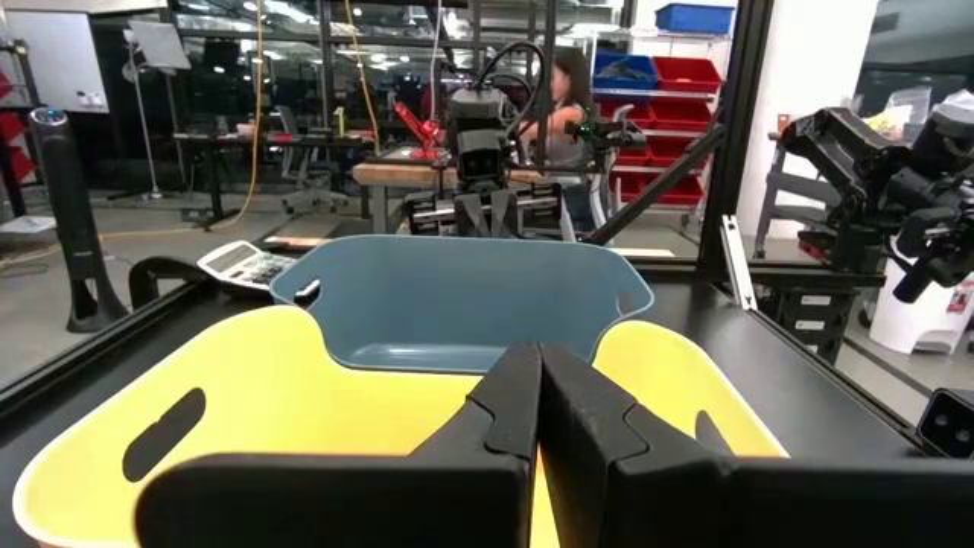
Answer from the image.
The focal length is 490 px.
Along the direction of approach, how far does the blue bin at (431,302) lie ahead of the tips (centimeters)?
39.5cm.

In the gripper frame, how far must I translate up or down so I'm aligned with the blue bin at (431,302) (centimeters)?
Down by 14.9cm.

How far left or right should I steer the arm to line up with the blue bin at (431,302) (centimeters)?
Left by 7.6cm.

